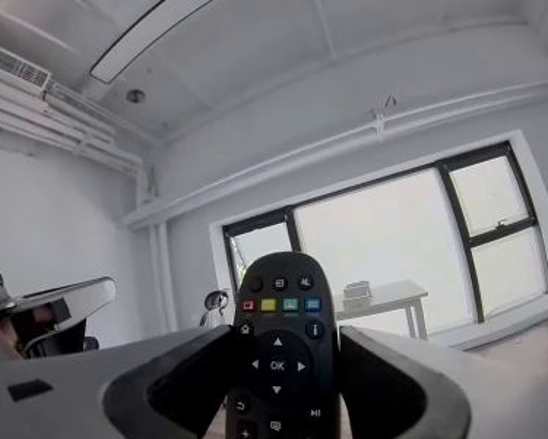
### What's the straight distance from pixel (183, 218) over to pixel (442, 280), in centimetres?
302.4

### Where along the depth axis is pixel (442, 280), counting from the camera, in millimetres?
1806

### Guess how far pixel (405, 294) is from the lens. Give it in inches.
48.9

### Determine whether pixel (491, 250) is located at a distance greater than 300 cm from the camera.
nope

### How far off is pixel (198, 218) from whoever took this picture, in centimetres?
262.5

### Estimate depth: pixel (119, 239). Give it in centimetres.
247.1

